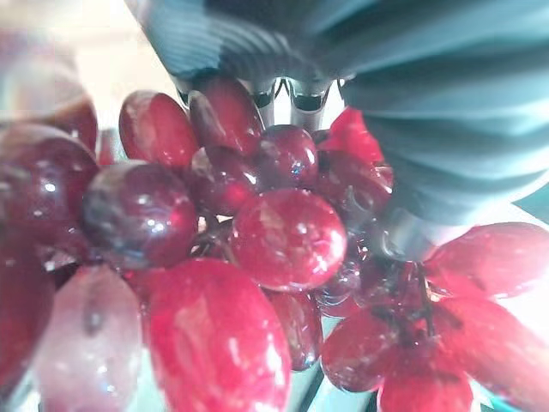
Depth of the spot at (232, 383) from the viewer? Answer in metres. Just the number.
0.063
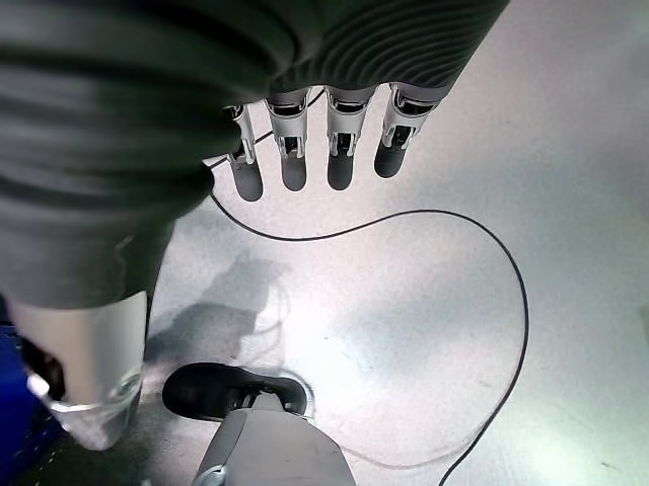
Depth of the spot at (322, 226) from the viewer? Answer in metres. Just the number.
0.543
